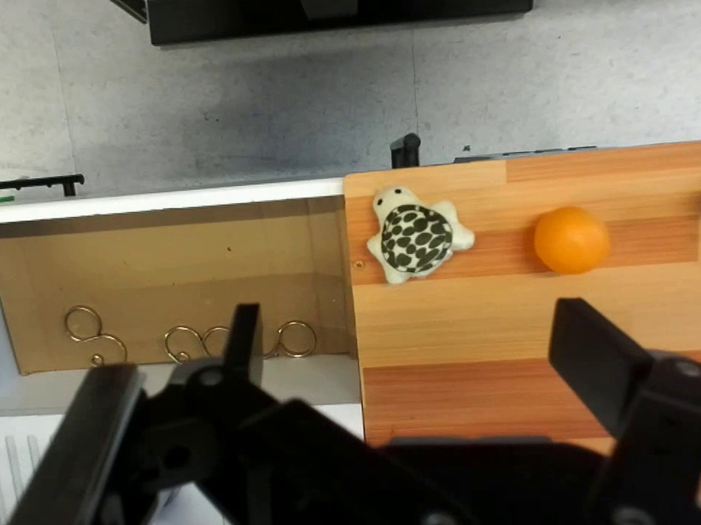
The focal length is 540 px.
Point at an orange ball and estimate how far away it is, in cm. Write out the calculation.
Pixel: (571, 240)
Opposite edges: (564, 206), (576, 274)
Size in pixels = √((576 − 564)² + (274 − 206)²) = 69 px
Real size ≈ 4.3 cm
Distance from the camera = focal length × real size / size in pixels = 540 × 4.3 / 69 = 33.7 cm
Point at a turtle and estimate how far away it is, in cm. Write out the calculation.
Pixel: (417, 236)
Opposite edges: (384, 188), (437, 268)
Size in pixels = √((437 − 384)² + (268 − 188)²) = 96 px
Real size ≈ 6.4 cm
Distance from the camera = focal length × real size / size in pixels = 540 × 6.4 / 96 = 36.0 cm
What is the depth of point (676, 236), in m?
0.35
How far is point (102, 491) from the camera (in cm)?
8.2
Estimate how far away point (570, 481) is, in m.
0.09
